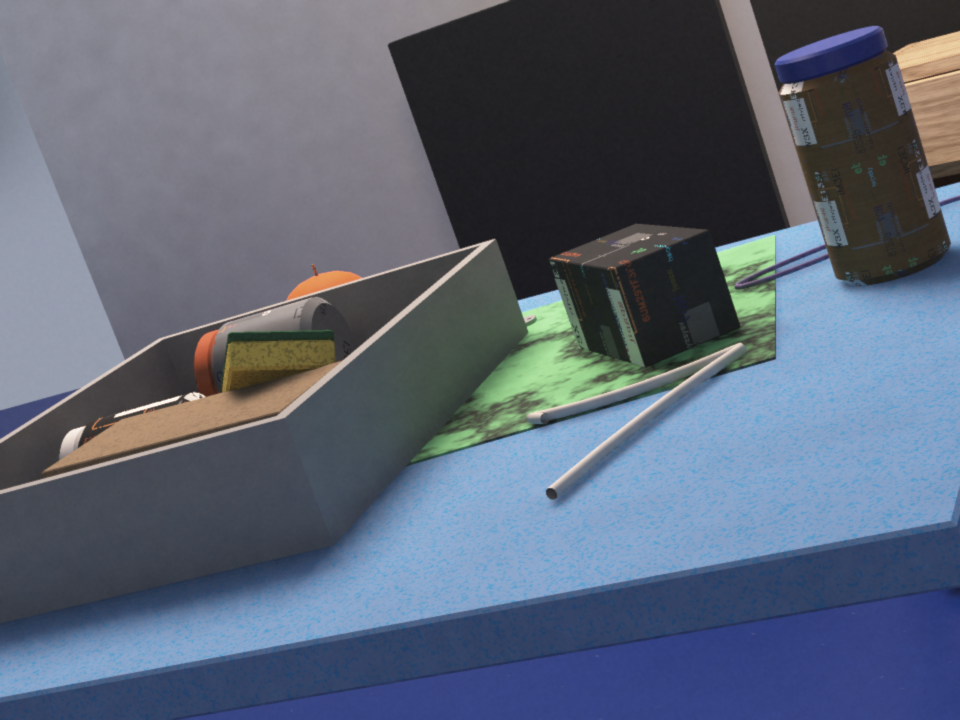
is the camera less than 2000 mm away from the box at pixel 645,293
yes
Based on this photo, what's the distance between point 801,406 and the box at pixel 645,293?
197 mm
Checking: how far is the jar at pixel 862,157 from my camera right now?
1046 mm
